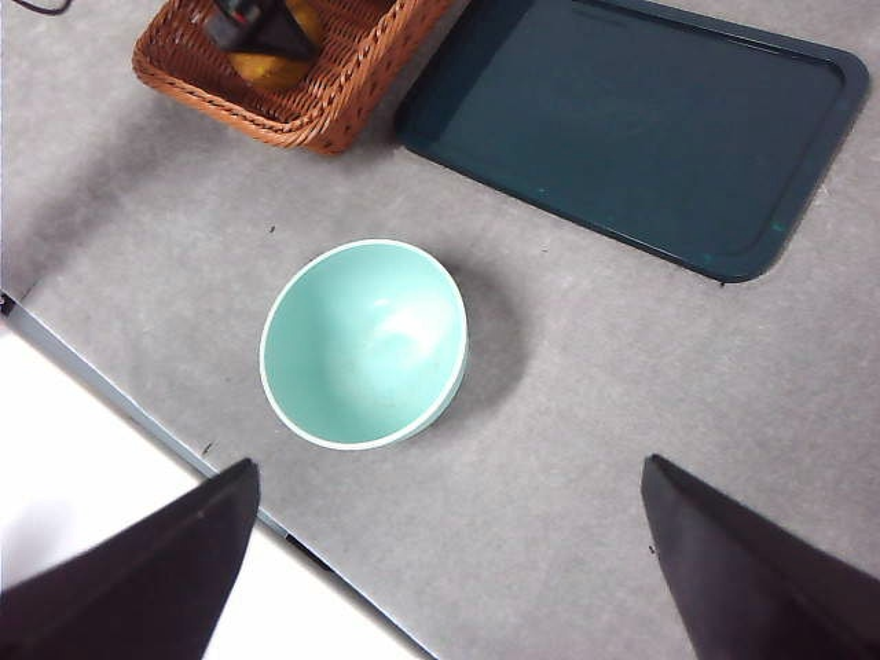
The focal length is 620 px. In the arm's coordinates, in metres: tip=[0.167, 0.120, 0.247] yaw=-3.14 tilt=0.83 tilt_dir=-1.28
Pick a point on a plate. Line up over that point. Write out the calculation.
Plate: at (640, 131)
Going straight down, the gripper lands at: (579, 556)
Offset right in the picture ≈ 0.057 m
Offset up in the picture ≈ 0.252 m
Picture right, in the arm's axes = (cos(yaw), sin(yaw)) = (cos(-3.14), sin(-3.14)) = (-1.000, -0.002)
Picture up, in the arm's axes = (-sin(yaw), cos(yaw)) = (0.002, -1.000)
Move = offset right × picture right + offset up × picture up = 0.057 × (-1.000, -0.002) + 0.252 × (0.002, -1.000) = (-0.056, -0.252) m
Target = tip + move = (0.167, 0.120) + (-0.056, -0.252) = (0.111, -0.132) m
Length of the move = √((-0.056)² + (-0.252)²) = 0.258 m
Lined up before the move (within 0.02 m)? 0.258 ≥ 0.02, so no
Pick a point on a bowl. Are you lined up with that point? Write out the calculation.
Bowl: at (365, 345)
Going straight down, the gripper lands at: (579, 556)
Offset right in the picture ≈ -0.125 m
Offset up in the picture ≈ 0.126 m
Picture right, in the arm's axes = (cos(yaw), sin(yaw)) = (cos(-3.14), sin(-3.14)) = (-1.000, -0.002)
Picture up, in the arm's axes = (-sin(yaw), cos(yaw)) = (0.002, -1.000)
Move = offset right × picture right + offset up × picture up = -0.125 × (-1.000, -0.002) + 0.126 × (0.002, -1.000) = (0.125, -0.126) m
Target = tip + move = (0.167, 0.120) + (0.125, -0.126) = (0.292, -0.006) m
Length of the move = √(0.125² + (-0.126)²) = 0.177 m
Lined up (within 0.02 m)? 0.177 ≥ 0.02, so no
